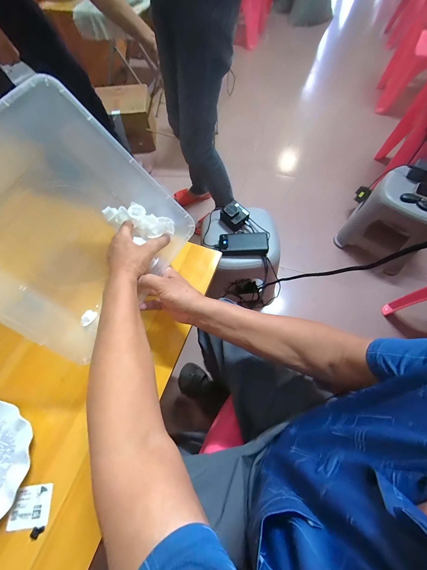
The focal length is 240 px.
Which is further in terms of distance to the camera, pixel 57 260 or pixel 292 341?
pixel 57 260

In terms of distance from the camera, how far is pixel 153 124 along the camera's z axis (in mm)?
1415

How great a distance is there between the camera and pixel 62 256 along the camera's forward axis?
0.466 meters

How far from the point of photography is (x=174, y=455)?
0.788 feet

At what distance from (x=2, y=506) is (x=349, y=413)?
51.0 cm

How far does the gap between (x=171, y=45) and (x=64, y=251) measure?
0.594 metres

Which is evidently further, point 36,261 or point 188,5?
point 188,5

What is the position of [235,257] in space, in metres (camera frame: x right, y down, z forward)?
(0.069, -0.090, 0.768)

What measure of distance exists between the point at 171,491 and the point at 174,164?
167.5cm

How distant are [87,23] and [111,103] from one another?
334 mm

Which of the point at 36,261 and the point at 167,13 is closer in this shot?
the point at 36,261

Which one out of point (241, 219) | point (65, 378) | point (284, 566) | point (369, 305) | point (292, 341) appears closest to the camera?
point (284, 566)

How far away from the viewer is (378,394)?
293mm

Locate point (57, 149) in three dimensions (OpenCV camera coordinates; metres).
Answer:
(-0.288, -0.249, 0.436)

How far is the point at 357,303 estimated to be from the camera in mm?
1094

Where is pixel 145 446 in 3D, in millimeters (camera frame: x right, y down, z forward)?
(-64, 150, 227)

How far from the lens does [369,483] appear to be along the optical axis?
222 mm

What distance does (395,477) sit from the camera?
8.14 inches

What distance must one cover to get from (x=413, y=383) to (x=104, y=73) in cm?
216.6

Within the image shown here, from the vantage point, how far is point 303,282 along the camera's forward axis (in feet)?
3.632

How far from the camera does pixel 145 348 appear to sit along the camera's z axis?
0.320 metres

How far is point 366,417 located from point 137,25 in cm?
135.3

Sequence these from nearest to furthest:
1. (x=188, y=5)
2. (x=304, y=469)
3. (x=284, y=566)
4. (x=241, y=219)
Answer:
(x=284, y=566) → (x=304, y=469) → (x=188, y=5) → (x=241, y=219)
